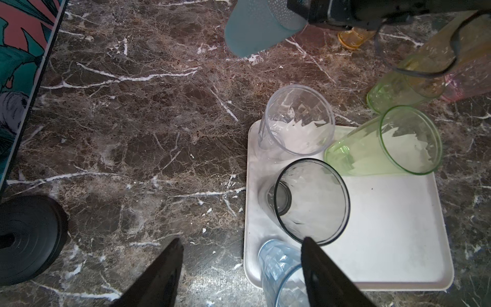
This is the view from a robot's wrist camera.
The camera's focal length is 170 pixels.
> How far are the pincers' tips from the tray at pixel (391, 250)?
37.5 cm
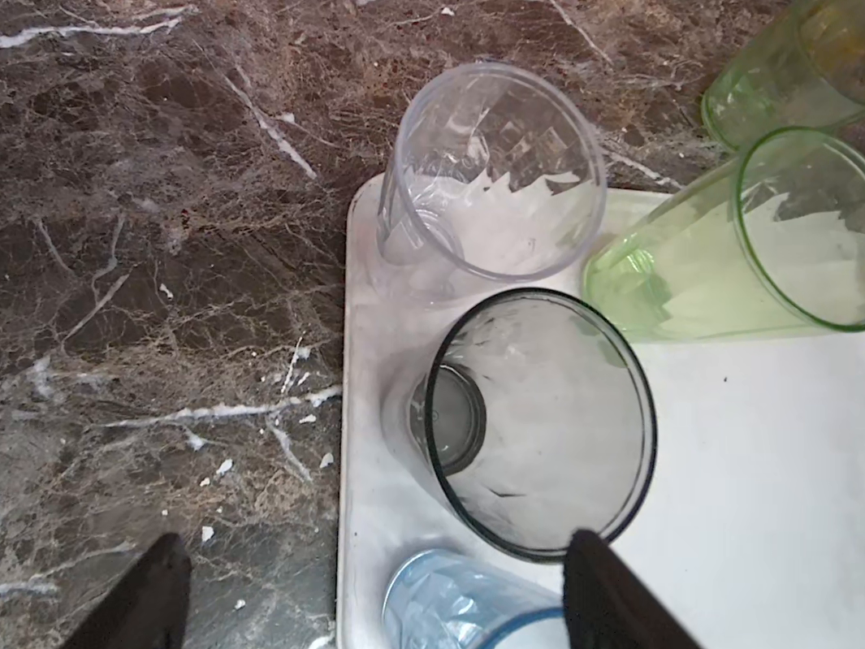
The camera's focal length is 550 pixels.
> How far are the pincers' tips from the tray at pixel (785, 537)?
36.8 cm
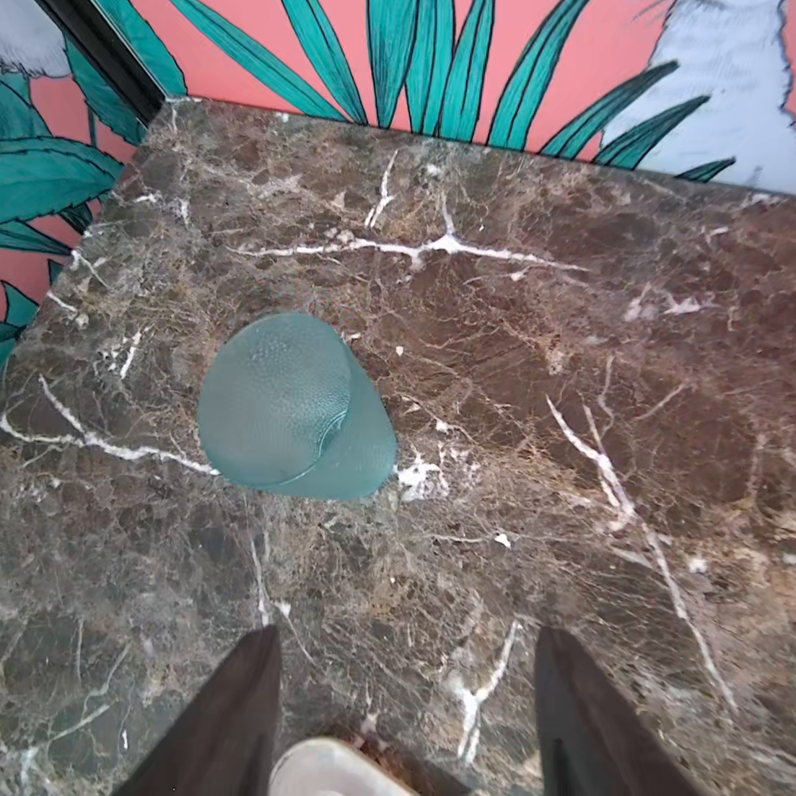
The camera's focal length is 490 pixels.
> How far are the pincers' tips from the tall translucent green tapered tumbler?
13.5 cm
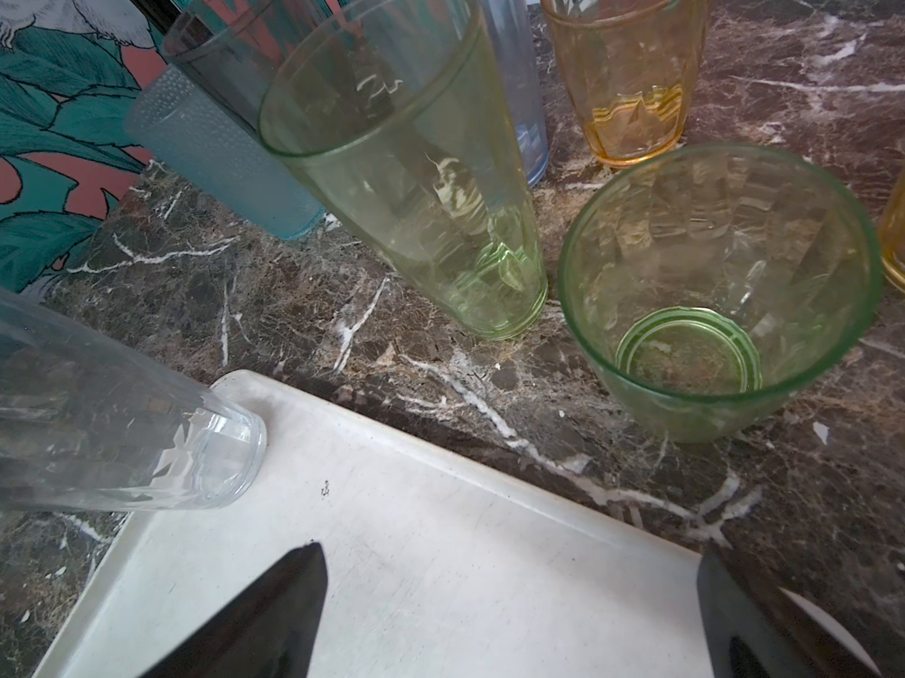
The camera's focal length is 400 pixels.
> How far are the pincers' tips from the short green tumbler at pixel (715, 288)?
14.7 cm
